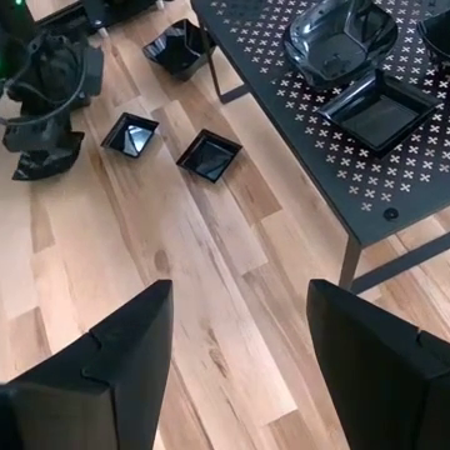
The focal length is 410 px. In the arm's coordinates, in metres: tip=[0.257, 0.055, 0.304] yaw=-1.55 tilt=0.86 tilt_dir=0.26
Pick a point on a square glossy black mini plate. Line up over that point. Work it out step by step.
Square glossy black mini plate: at (206, 158)
Going straight down, the gripper lands at: (307, 390)
Gap right in the image: about -0.096 m
Gap up in the image: about 0.273 m
Image right, in the arm's axes = (cos(yaw), sin(yaw)) = (cos(-1.55), sin(-1.55)) = (0.021, -1.000)
Image up, in the arm's axes = (-sin(yaw), cos(yaw)) = (1.000, 0.021)
Move = gap right * image right + gap up * image up = -0.096 * (0.021, -1.000) + 0.273 * (1.000, 0.021) = (0.271, 0.102) m
Target = tip + move = (0.257, 0.055) + (0.271, 0.102) = (0.528, 0.157) m
Length of the move = sqrt(0.271^2 + 0.102^2) = 0.290 m
Lined up already (within 0.02 m)? 0.290 >= 0.02, so no
